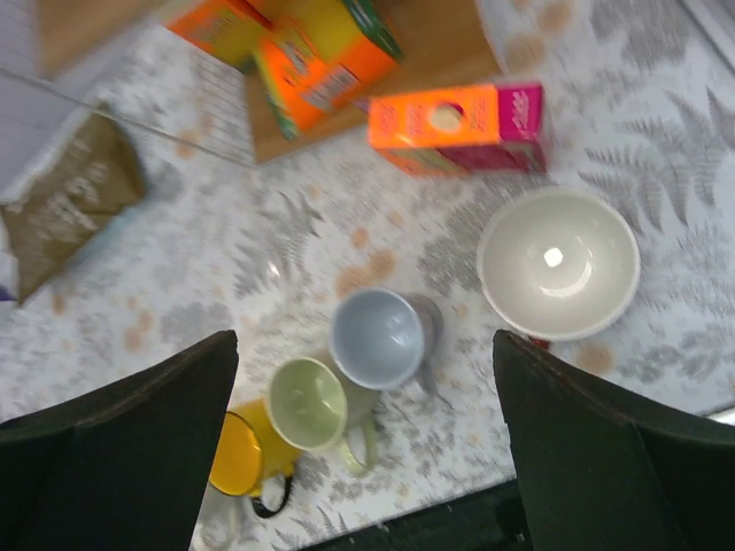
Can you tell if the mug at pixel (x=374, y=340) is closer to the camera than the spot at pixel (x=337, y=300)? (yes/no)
Yes
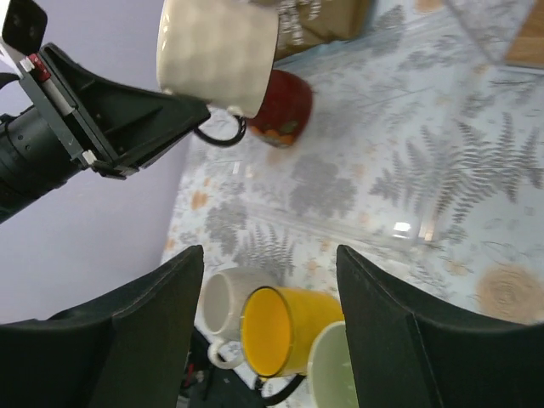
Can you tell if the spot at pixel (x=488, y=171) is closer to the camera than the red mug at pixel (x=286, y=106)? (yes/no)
Yes
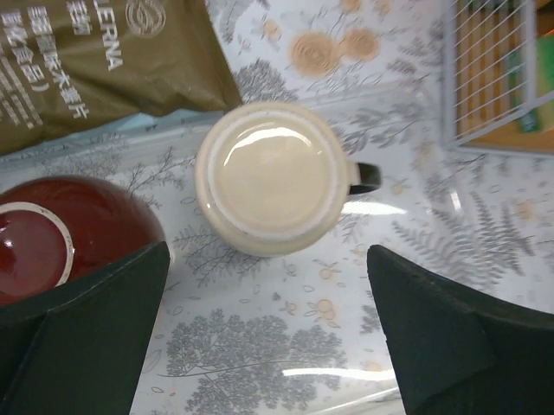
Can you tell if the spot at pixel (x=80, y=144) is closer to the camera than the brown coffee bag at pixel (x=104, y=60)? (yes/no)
No
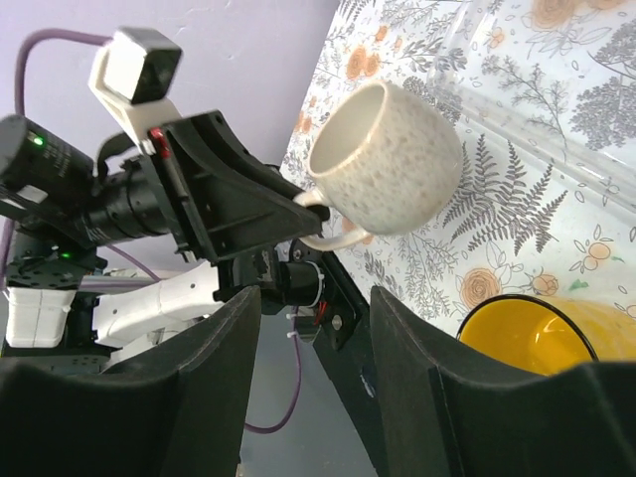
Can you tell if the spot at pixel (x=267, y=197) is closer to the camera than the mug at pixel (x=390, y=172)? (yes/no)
No
